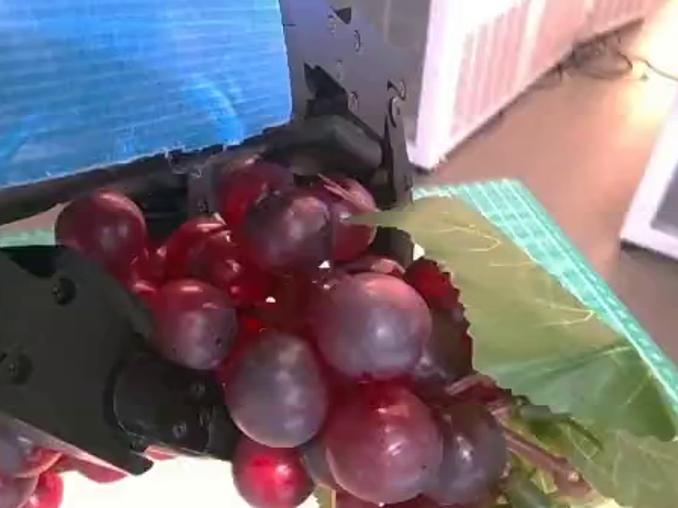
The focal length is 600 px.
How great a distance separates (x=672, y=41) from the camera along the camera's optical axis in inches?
112.60

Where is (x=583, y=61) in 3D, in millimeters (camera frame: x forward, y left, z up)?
(2674, -1057, 839)

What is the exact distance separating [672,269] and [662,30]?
193.8cm

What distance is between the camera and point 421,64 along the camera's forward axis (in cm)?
172.6

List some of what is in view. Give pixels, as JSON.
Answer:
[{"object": "grapes", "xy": [324, 365]}]

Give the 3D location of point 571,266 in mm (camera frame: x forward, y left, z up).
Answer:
(363, -137, -8)

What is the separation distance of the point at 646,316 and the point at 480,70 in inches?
36.11

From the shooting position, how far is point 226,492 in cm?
23.4

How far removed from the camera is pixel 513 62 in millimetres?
2115

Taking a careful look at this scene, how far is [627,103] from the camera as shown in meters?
2.336

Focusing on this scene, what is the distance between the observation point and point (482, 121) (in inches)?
82.09

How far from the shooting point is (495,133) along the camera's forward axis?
2.114m

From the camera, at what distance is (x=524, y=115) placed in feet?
7.342

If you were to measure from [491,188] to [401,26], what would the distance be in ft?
4.586

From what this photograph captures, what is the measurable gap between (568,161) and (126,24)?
2.079 metres
